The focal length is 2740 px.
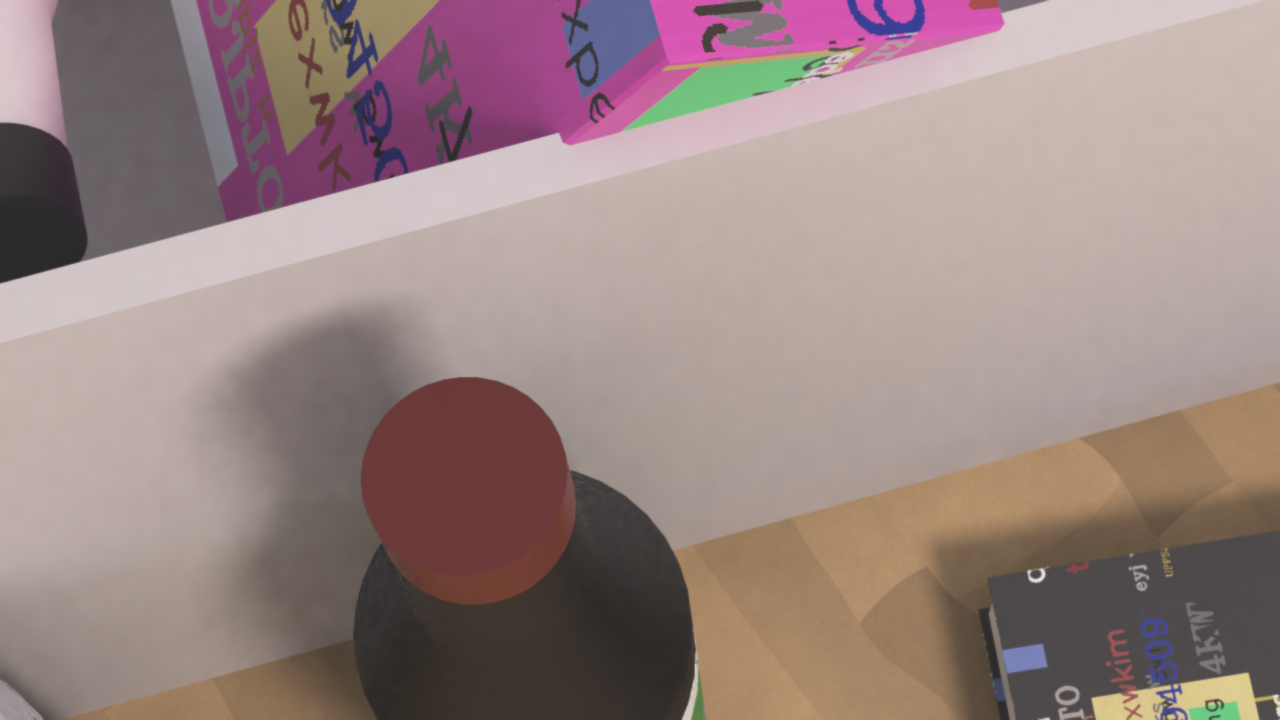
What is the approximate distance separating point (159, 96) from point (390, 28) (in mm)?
215

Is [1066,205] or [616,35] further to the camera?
[1066,205]

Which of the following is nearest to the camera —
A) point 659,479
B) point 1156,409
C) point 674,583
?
point 674,583

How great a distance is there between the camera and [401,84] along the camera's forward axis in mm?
468

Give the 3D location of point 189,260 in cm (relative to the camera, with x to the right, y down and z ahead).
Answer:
(-6.9, -1.5, 42.1)

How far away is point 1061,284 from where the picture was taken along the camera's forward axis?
527mm

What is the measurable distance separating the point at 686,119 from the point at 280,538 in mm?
160

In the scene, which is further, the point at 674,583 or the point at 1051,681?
the point at 1051,681

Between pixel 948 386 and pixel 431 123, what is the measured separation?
0.153m

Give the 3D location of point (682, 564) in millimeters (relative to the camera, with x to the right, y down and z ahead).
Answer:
(10, 47, 628)

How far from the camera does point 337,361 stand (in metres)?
0.463

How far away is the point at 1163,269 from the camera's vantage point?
1.757ft

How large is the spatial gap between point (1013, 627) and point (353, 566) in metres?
0.142

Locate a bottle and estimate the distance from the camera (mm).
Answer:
(512,574), 396 mm

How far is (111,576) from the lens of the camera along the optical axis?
53.7 centimetres

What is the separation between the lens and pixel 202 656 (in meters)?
0.606

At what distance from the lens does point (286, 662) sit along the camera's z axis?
62.5 cm

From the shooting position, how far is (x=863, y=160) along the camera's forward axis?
0.443 metres
